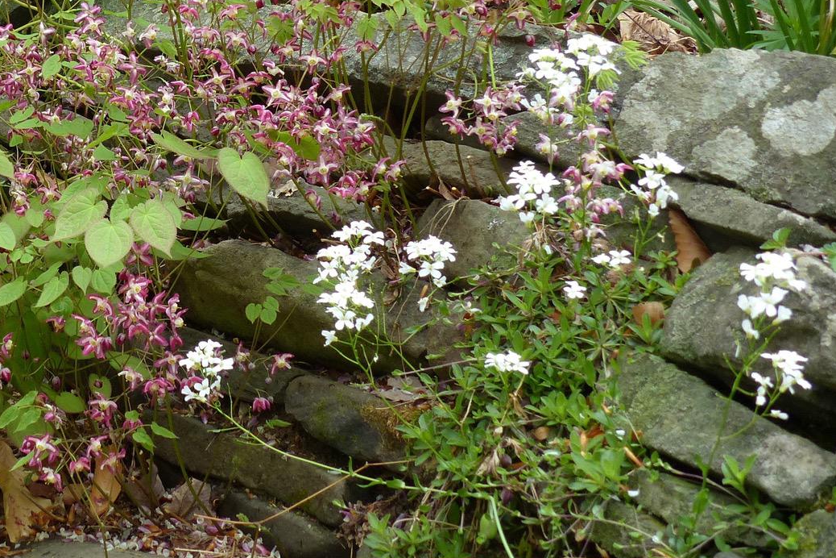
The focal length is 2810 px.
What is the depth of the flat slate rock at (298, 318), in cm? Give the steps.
Endpoints: (177, 273), (456, 357)
Actual size ≈ 26.9 cm
Size in the image = sqrt((456 - 177)^2 + (357 - 273)^2) = 291 px
Depth = focal length * actual size / size in the image = 2810 * 26.9 / 291 = 259.8 cm
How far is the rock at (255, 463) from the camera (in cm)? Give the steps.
Endpoints: (165, 424), (355, 498)
Actual size ≈ 20.9 cm
Size in the image = sqrt((355 - 165)^2 + (498 - 424)^2) = 204 px
Depth = focal length * actual size / size in the image = 2810 * 20.9 / 204 = 287.9 cm
